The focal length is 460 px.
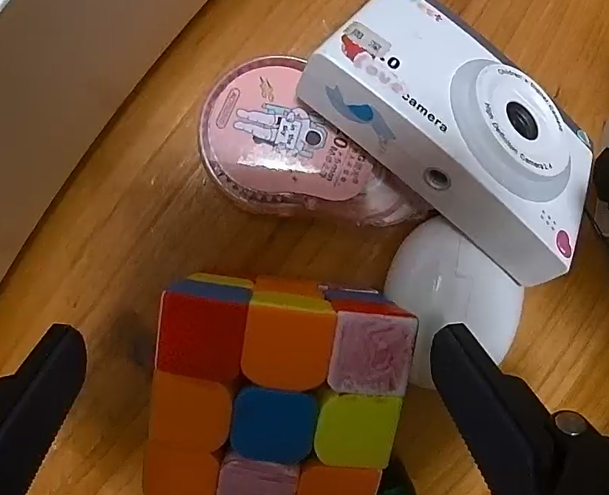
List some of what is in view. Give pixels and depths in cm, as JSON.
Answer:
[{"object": "puzzle cube", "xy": [275, 405], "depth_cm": 8.7}]

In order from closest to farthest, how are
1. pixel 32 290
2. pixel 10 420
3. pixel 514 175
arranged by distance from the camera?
pixel 10 420
pixel 514 175
pixel 32 290

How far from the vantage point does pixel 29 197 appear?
112 millimetres

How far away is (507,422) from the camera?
7.6cm

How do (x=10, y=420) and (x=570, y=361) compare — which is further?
(x=570, y=361)

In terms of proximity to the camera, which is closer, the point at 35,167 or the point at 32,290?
the point at 35,167

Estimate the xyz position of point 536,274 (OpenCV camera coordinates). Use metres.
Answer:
(0.063, 0.008, 0.111)

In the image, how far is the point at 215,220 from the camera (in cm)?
13.5

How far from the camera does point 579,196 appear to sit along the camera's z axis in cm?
11.1

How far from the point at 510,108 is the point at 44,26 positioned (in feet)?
0.363

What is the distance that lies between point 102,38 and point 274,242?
76 mm

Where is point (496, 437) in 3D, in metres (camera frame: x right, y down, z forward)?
(0.039, 0.038, 0.080)

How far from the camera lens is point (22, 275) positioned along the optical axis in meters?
0.133

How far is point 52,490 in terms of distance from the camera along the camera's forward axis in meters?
0.138

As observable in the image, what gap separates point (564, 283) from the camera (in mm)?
142

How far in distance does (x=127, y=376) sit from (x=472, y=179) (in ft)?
0.389

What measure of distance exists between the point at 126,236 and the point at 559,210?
0.415 feet

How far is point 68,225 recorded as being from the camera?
133 mm
